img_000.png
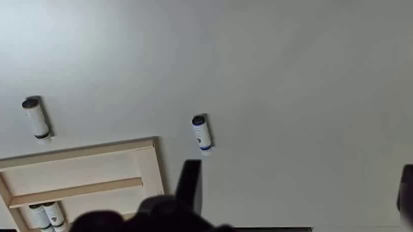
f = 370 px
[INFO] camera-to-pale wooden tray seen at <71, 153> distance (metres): 0.68
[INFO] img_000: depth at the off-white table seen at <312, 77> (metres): 0.68
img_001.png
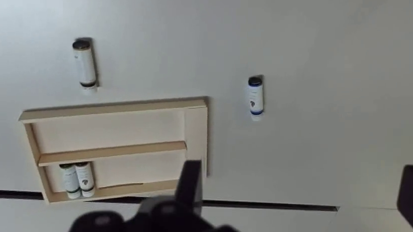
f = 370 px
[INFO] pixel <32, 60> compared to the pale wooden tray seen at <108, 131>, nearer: pixel <32, 60>
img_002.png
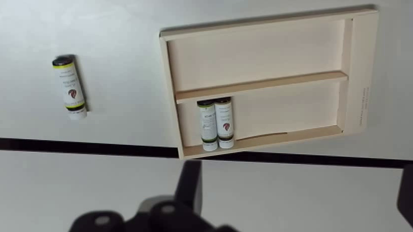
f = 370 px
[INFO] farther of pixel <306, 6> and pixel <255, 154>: pixel <255, 154>
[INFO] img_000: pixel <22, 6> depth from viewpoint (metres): 0.55
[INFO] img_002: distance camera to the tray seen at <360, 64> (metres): 0.51
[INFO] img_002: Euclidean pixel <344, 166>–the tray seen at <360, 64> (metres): 0.19
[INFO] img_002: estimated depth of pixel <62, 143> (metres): 0.53
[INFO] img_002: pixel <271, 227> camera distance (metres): 0.65
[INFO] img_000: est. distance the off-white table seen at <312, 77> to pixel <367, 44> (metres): 0.11
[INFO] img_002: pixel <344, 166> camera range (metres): 0.61
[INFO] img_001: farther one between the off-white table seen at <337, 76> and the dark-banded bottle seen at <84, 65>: off-white table
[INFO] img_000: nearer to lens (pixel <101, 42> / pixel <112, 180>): pixel <101, 42>
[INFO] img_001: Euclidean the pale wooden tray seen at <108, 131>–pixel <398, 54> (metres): 0.54
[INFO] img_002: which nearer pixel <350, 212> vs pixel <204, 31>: pixel <204, 31>
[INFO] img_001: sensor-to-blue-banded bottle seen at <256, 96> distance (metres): 0.64
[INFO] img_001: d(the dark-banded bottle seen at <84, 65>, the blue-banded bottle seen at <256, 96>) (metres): 0.28
